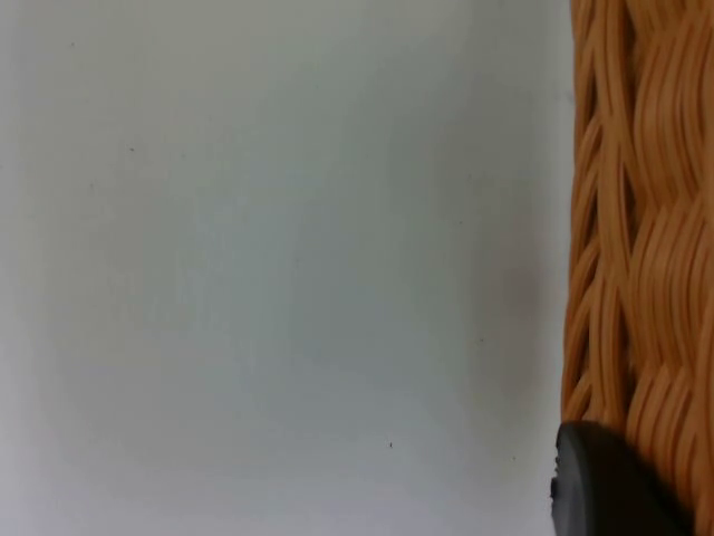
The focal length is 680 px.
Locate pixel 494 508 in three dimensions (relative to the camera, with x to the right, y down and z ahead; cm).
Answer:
(6.4, 10.9, 33.0)

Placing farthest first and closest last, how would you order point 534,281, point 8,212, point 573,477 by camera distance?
1. point 534,281
2. point 8,212
3. point 573,477

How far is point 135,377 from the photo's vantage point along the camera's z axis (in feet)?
0.88

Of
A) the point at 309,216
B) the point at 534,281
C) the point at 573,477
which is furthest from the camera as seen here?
the point at 534,281

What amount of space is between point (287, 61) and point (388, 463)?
0.598 ft

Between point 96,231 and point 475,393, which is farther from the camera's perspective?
point 475,393

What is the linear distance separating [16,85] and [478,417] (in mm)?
240

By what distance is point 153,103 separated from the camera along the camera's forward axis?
10.71 inches

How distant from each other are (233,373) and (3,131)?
12.5 centimetres

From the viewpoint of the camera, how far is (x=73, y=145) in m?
0.26

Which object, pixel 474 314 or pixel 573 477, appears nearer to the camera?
pixel 573 477

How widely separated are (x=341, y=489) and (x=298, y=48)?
192mm

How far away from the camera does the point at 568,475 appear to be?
122mm

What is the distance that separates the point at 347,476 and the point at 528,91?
206mm

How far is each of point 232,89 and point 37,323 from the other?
119 millimetres

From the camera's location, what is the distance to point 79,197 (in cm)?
26.1

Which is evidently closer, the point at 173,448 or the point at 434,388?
the point at 173,448

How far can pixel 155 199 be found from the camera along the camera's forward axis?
27.1 cm

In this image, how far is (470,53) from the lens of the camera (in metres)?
0.33

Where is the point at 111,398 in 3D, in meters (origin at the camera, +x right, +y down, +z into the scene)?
(-0.096, 0.045, 0.263)

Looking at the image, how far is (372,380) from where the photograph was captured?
1.006 feet

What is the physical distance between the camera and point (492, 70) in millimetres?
336

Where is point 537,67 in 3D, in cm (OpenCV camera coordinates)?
(8.8, -10.7, 34.7)
